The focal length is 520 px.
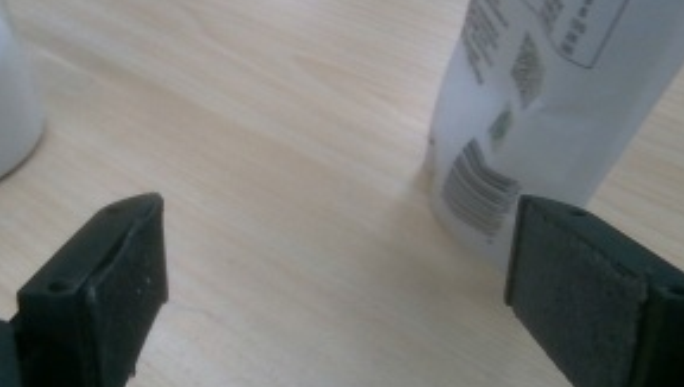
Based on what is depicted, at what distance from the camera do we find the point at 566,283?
0.288 ft

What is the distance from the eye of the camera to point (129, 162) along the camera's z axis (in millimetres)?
212

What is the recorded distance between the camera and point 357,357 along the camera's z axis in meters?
0.167

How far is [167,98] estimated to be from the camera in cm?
24.5

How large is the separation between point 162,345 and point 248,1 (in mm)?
235

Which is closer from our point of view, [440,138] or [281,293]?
[281,293]

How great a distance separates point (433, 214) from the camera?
8.46 inches

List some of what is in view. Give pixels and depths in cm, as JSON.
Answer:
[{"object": "pouch", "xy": [571, 58], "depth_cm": 12.9}]

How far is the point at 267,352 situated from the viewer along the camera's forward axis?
163mm

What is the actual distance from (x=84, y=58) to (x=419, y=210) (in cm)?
19.2

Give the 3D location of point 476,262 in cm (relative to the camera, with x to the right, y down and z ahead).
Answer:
(5.0, 2.6, 20.0)

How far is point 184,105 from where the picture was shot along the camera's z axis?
0.243 metres

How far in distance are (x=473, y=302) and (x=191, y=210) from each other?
0.111 metres

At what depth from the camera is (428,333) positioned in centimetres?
17.7

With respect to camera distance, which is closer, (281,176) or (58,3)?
(281,176)

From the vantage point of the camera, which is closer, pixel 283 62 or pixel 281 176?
pixel 281 176

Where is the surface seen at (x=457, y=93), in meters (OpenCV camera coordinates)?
(0.042, -0.037, 0.197)

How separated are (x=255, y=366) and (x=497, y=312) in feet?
0.282
